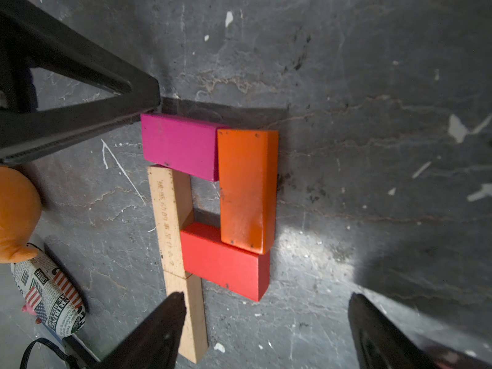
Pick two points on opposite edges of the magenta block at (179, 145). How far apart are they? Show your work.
Actual span ≈ 2.9 cm
Opposite edges: (175, 169), (185, 118)
Apparent span = √((185 - 175)² + (169 - 118)²) = 52 px
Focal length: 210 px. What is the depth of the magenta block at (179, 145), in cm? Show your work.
Depth = focal length × actual span / apparent span = 210 × 2.9 / 52 = 11.7 cm
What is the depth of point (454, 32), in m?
0.070
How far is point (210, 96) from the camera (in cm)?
12.0
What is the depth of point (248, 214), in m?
0.108
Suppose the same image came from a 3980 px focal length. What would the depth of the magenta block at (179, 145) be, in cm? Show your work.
Depth = focal length × actual span / apparent span = 3980 × 2.9 / 52 = 222.0 cm
